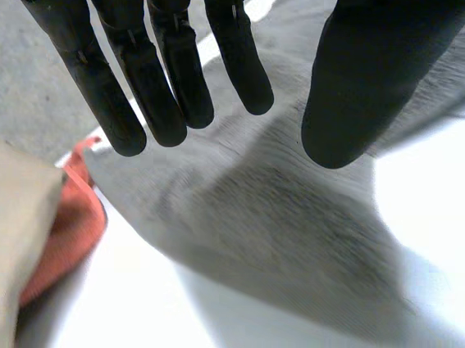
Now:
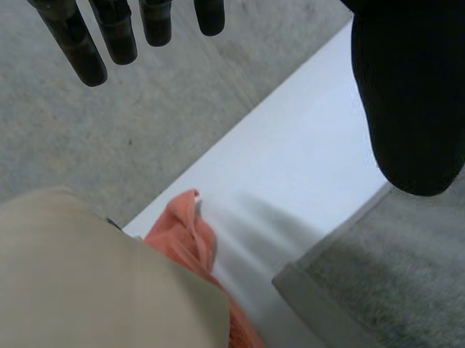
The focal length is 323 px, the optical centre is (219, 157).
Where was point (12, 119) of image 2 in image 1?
out of view
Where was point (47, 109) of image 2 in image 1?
out of view
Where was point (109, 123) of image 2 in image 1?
[27, 80]
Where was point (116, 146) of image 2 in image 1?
[34, 102]
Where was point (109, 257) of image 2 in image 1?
out of view
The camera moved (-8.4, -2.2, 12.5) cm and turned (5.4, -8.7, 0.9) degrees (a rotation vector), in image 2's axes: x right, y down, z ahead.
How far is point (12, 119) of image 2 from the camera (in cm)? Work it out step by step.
Same point in image 1: out of view, so can't triangulate
Estimated depth ≈ 46.9 cm
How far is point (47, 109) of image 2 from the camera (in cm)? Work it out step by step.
Same point in image 1: out of view, so can't triangulate
Estimated depth ≈ 48.3 cm
